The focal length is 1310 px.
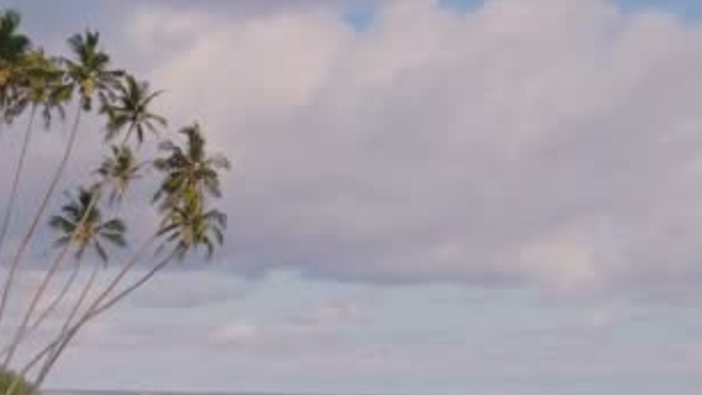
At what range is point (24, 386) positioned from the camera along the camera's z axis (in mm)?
51235

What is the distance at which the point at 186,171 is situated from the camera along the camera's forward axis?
52856 mm

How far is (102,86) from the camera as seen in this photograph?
4733 centimetres

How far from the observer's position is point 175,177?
2082 inches

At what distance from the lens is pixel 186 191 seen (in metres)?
52.3

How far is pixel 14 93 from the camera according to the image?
4368 cm

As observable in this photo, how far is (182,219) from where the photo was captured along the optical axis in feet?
172

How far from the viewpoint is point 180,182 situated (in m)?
52.7

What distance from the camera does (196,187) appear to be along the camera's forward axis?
174 ft
